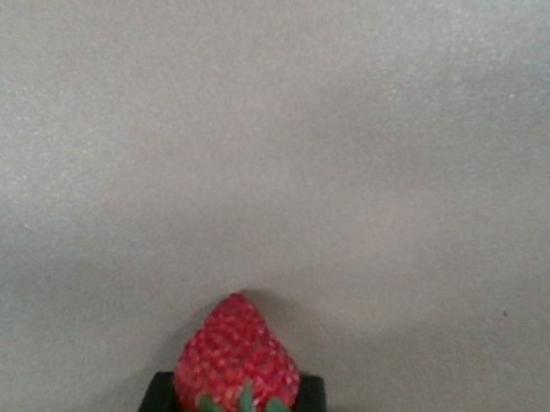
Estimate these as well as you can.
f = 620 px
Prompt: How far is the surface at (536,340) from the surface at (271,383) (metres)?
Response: 0.069

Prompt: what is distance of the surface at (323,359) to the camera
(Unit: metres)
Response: 0.159

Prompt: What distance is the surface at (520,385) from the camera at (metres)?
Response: 0.158

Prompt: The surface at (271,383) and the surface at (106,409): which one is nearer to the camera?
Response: surface at (271,383)

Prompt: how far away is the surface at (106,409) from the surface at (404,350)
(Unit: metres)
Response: 0.079

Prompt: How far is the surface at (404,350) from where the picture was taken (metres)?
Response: 0.158

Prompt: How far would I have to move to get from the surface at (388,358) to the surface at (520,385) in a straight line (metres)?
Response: 0.034

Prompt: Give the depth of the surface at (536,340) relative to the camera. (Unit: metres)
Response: 0.157

